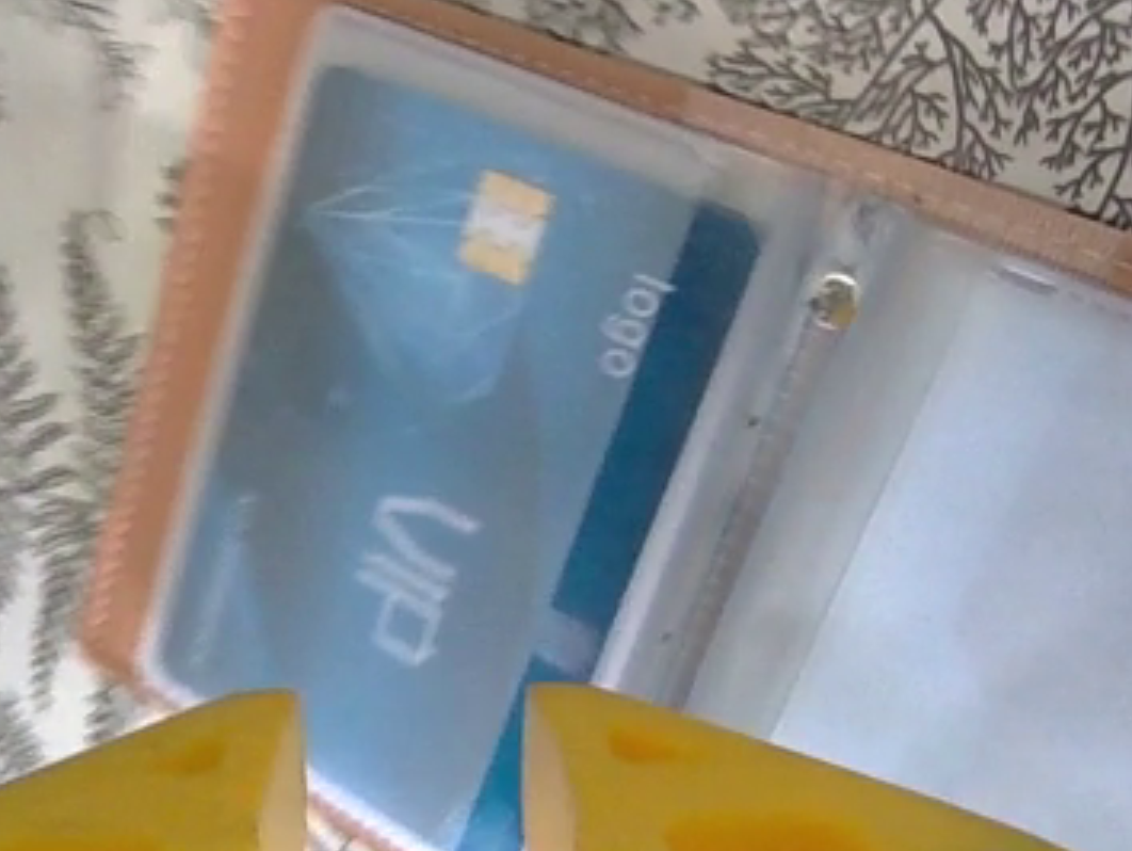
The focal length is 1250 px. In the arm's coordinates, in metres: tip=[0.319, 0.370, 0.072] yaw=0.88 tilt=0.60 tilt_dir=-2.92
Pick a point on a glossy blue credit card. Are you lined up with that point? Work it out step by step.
Glossy blue credit card: at (487, 327)
Going straight down, the gripper lands at: (620, 564)
Offset right in the picture ≈ -0.014 m
Offset up in the picture ≈ 0.025 m
Picture right, in the arm's axes = (cos(yaw), sin(yaw)) = (cos(0.88), sin(0.88)) = (0.637, 0.771)
Picture up, in the arm's axes = (-sin(yaw), cos(yaw)) = (-0.771, 0.637)
Move = offset right × picture right + offset up × picture up = -0.014 × (0.637, 0.771) + 0.025 × (-0.771, 0.637) = (-0.028, 0.005) m
Goal = tip + move = (0.319, 0.370) + (-0.028, 0.005) = (0.291, 0.375) m
Length of the move = √((-0.028)² + 0.005²) = 0.028 m
Lined up (within 0.02 m)? 0.028 ≥ 0.02, so no
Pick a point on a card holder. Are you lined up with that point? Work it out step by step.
Card holder: at (970, 494)
Going straight down, the gripper lands at: (620, 564)
Offset right in the picture ≈ 0.034 m
Offset up in the picture ≈ 0.009 m
Picture right, in the arm's axes = (cos(yaw), sin(yaw)) = (cos(0.88), sin(0.88)) = (0.637, 0.771)
Picture up, in the arm's axes = (-sin(yaw), cos(yaw)) = (-0.771, 0.637)
Move = offset right × picture right + offset up × picture up = 0.034 × (0.637, 0.771) + 0.009 × (-0.771, 0.637) = (0.015, 0.032) m
Goal = tip + move = (0.319, 0.370) + (0.015, 0.032) = (0.334, 0.402) m
Length of the move = √(0.015² + 0.032²) = 0.035 m
Lined up (within 0.02 m)? 0.035 ≥ 0.02, so no
